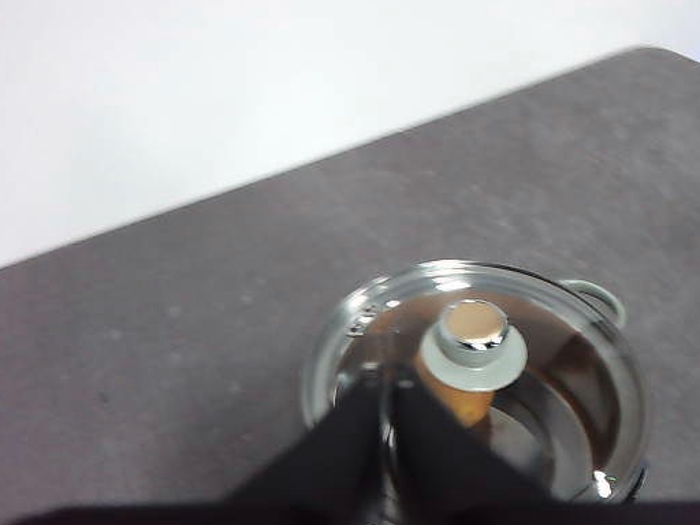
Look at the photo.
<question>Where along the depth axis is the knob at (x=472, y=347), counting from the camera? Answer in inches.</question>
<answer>It's 15.1 in away.</answer>
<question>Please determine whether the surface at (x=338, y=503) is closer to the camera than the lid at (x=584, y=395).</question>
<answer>yes</answer>
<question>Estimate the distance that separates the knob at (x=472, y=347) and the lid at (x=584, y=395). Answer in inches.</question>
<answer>That's roughly 6.1 in.</answer>
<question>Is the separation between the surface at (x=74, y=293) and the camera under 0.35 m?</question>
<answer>no</answer>
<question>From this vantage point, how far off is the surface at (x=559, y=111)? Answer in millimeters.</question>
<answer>Looks like 949 mm.</answer>
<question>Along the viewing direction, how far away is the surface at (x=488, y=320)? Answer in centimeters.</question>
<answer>About 39.5 cm from the camera.</answer>
